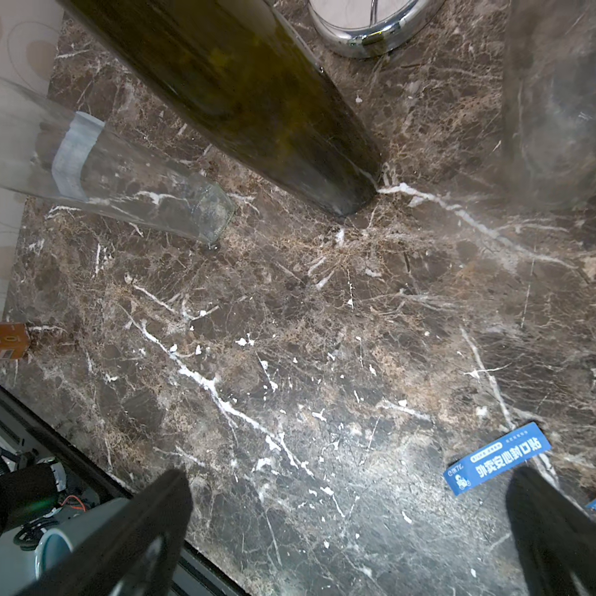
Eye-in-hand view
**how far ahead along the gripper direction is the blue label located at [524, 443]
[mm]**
111 mm.

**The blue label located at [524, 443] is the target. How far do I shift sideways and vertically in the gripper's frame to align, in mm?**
Right by 126 mm, down by 110 mm.

